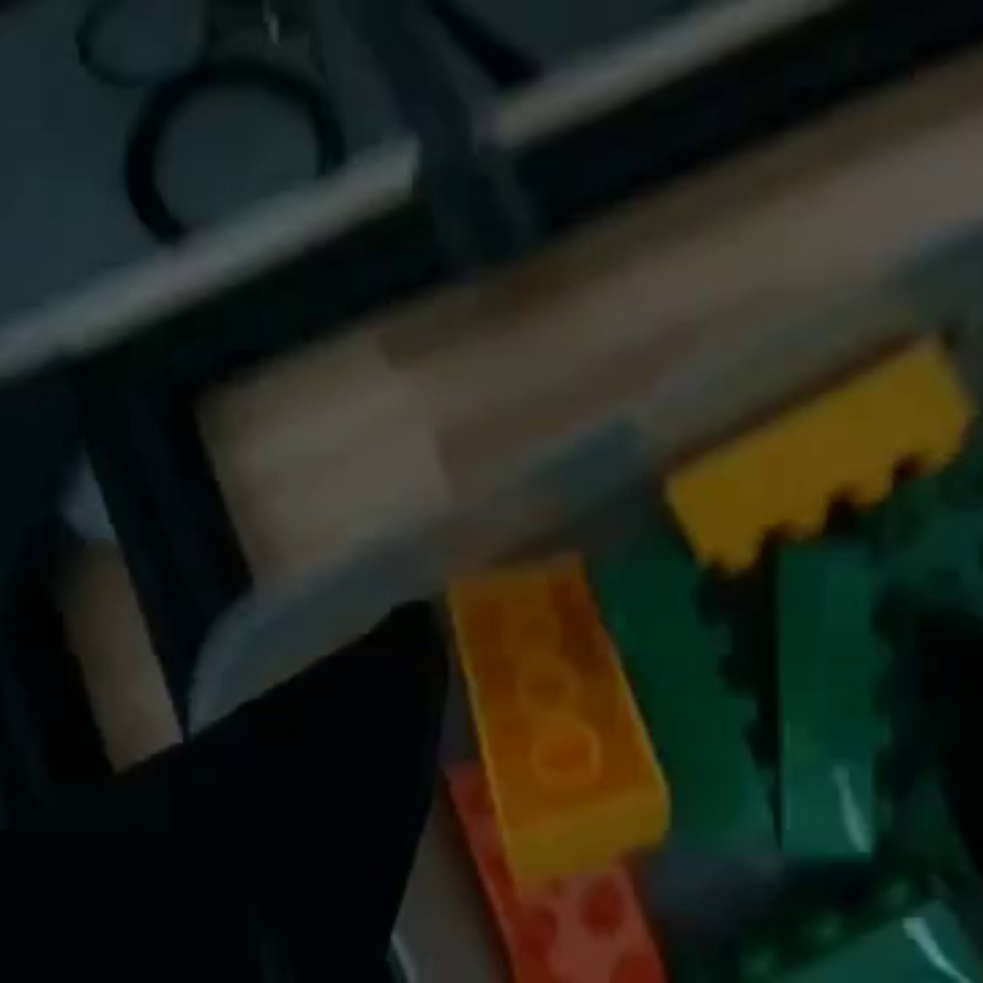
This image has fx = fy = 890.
Prompt: Looking from the camera, where would a wedge on the orange-yellow brick located at (574, 779) stop it from drifting sideways into the yellow brick located at (757, 490), right or left?
Response: Right.

Prompt: Going left to right through the image, is the orange-yellow brick located at (574, 779) the first of the yellow brick located at (757, 490) and the orange-yellow brick located at (574, 779) you would count?
Response: Yes.

